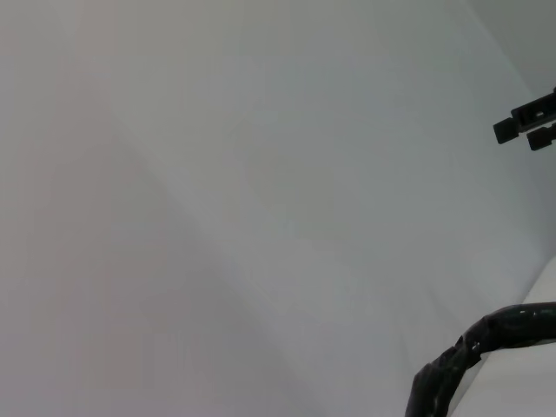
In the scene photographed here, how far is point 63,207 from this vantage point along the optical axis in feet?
1.286

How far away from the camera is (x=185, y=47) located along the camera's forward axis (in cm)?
49.7

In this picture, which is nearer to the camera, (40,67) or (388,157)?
(40,67)

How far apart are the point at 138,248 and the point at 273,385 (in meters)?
0.153

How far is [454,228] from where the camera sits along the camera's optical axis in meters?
0.592

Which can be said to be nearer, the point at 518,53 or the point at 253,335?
the point at 253,335

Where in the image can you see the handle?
(473, 351)

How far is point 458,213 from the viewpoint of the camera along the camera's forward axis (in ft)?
1.978

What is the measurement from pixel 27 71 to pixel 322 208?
27.9cm

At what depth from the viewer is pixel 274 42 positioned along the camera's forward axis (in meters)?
0.556

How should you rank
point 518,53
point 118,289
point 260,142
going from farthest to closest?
point 518,53 → point 260,142 → point 118,289

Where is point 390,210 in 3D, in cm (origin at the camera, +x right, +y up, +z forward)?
(12.4, 0.0, 55.5)

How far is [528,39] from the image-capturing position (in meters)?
0.706

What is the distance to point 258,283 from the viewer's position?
45.2 cm

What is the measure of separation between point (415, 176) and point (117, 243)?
13.36 inches

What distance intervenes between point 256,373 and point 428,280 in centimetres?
22.1

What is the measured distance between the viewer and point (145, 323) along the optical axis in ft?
1.287

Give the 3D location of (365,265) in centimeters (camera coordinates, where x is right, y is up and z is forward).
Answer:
(9.0, -5.3, 51.4)
